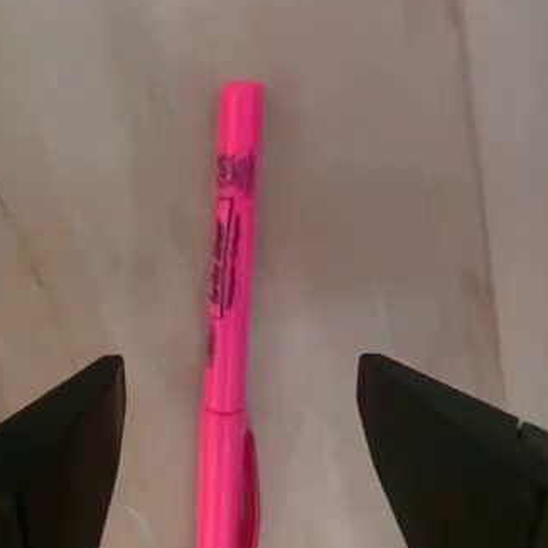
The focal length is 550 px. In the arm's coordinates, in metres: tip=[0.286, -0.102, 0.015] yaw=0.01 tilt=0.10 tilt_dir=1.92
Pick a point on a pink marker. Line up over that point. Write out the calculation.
Pink marker: at (226, 300)
Where the gripper would land: (242, 341)
Error right in the image ≈ -0.004 m
Error up in the image ≈ 0.010 m
Image right, in the arm's axes = (cos(yaw), sin(yaw)) = (cos(0.01), sin(0.01)) = (1.000, 0.010)
Image up, in the arm's axes = (-sin(yaw), cos(yaw)) = (-0.010, 1.000)
Move = error right · image right + error up · image up = -0.004 · (1.000, 0.010) + 0.010 · (-0.010, 1.000) = (-0.004, 0.010) m
Goal = tip + move = (0.286, -0.102) + (-0.004, 0.010) = (0.282, -0.092) m
Distance to move = √((-0.004)² + 0.010²) = 0.011 m
Lined up before moving (within 0.02 m)? 0.011 < 0.02, so yes
